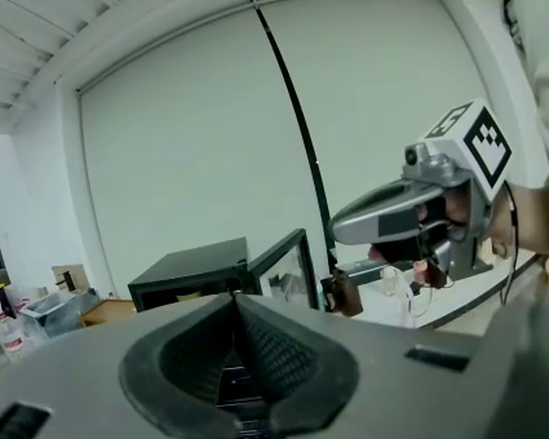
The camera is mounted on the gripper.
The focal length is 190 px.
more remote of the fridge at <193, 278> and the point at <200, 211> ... The point at <200, 211>
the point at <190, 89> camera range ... 1.08 m
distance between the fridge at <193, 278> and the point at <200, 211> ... 0.79 m
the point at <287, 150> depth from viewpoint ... 1.18 m
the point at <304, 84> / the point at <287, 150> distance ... 0.46 m
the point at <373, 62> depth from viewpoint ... 1.08 m
